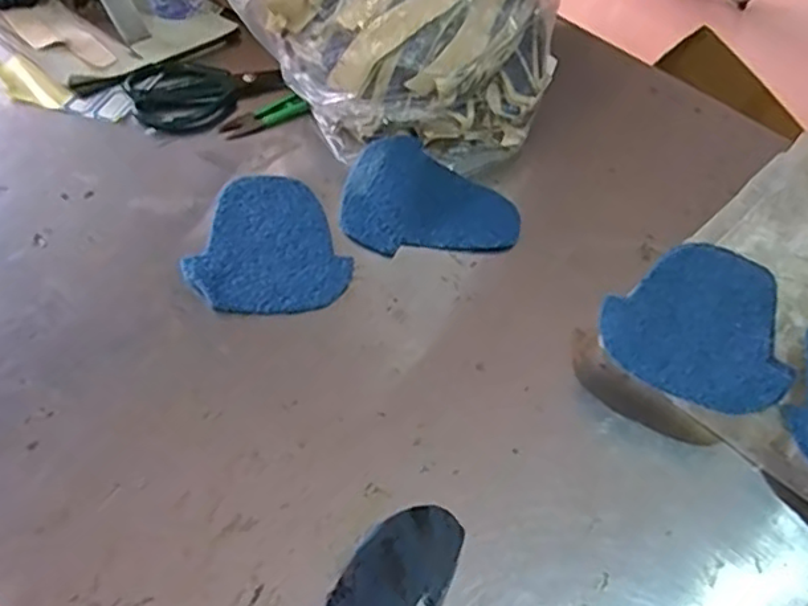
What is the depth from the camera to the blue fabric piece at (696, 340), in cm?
53.6
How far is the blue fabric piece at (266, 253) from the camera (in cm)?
60.3
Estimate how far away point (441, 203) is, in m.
0.62
